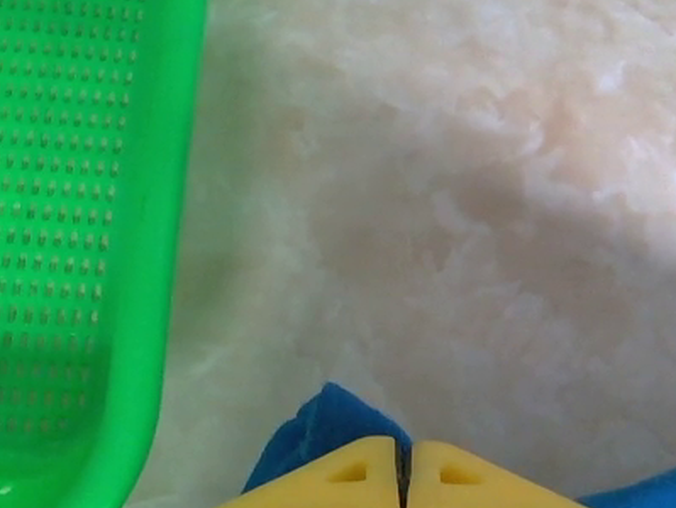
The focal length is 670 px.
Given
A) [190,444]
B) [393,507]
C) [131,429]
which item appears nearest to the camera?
[393,507]

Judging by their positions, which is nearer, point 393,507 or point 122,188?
point 393,507

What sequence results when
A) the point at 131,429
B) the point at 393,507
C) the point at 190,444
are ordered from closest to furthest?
the point at 393,507
the point at 131,429
the point at 190,444

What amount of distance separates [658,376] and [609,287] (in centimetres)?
5.0

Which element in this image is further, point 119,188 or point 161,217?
point 119,188

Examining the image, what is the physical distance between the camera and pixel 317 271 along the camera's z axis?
323 mm

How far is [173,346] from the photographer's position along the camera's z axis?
312 mm

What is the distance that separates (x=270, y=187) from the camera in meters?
0.331

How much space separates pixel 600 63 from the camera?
35.7cm

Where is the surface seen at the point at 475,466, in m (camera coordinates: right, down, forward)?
(0.017, 0.026, 0.082)

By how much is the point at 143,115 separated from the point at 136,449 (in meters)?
0.178

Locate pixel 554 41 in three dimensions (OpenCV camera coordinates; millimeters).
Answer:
(121, -119, 358)

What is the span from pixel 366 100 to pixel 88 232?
0.149 m

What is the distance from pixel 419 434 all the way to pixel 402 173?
0.127 meters

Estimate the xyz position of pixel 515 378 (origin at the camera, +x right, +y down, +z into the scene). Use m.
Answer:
(0.086, 0.060, 0.316)

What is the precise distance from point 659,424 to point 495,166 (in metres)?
0.152

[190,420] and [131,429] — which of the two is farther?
[190,420]

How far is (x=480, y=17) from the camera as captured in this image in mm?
359

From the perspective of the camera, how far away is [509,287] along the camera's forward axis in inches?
12.84

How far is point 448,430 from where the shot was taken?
309 mm

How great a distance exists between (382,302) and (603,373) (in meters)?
0.115

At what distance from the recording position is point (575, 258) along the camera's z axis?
13.04 inches

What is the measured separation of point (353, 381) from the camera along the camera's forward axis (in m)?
0.312
